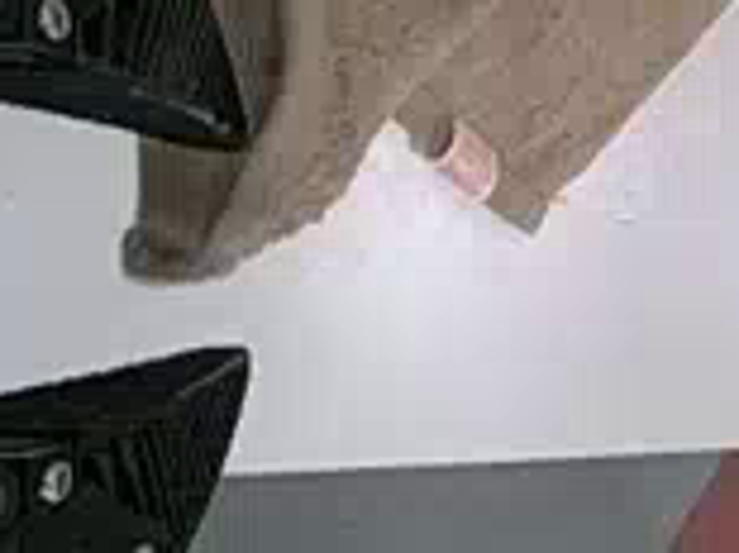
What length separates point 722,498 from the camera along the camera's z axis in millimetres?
2563

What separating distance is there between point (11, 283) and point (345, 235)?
109mm

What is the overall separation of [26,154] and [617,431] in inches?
13.41

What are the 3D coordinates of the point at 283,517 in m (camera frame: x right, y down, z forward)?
(-0.126, 0.382, 1.728)

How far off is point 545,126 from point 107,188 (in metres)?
0.157

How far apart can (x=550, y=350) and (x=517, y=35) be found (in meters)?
0.167

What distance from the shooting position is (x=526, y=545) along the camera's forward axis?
218.0cm

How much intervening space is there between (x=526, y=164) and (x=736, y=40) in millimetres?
115

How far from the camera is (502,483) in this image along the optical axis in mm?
2005

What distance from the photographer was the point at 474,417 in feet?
1.566

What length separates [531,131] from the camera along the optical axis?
0.390 m

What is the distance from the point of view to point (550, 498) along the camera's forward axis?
212.6 centimetres

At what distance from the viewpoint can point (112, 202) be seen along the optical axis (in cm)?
34.1

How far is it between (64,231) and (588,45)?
7.49 inches

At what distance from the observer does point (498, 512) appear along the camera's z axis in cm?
204.7

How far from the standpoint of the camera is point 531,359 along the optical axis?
1.560 feet

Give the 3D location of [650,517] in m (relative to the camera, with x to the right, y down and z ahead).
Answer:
(0.669, 0.578, 2.410)

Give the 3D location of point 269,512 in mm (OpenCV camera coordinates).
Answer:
(-146, 369, 1705)
